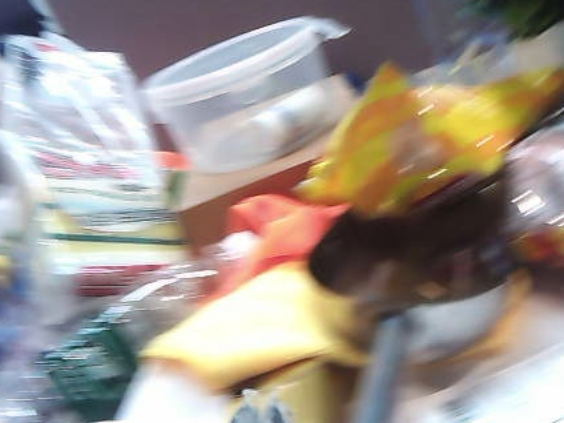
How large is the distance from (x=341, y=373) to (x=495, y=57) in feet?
0.98

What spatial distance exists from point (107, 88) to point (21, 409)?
30.2cm

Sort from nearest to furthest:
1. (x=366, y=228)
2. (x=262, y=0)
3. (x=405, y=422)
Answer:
(x=405, y=422) → (x=366, y=228) → (x=262, y=0)

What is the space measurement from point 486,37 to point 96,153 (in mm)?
351

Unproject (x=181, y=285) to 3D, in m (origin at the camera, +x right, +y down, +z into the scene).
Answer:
(-0.070, 0.051, 0.429)

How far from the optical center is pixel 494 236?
362mm

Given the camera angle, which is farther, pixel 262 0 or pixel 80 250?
pixel 262 0

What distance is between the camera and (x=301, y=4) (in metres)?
0.70

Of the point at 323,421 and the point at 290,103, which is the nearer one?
the point at 323,421

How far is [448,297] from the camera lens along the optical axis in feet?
1.01

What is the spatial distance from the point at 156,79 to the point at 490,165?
305 mm

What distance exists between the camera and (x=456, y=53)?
0.50m

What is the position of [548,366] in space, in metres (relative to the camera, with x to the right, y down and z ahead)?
(0.129, 0.075, 0.291)

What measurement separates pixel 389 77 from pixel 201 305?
0.661 feet

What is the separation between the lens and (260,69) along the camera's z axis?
45.4 centimetres

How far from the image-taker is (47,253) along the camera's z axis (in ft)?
1.45

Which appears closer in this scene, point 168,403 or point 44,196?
point 168,403

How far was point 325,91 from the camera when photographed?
0.51 m

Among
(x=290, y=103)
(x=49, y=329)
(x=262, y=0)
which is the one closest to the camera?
(x=49, y=329)

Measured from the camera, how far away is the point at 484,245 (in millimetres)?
358

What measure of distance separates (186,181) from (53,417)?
20.5cm

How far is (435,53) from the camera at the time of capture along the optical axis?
0.52 meters

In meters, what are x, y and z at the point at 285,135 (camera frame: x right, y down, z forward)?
(0.003, -0.061, 0.481)
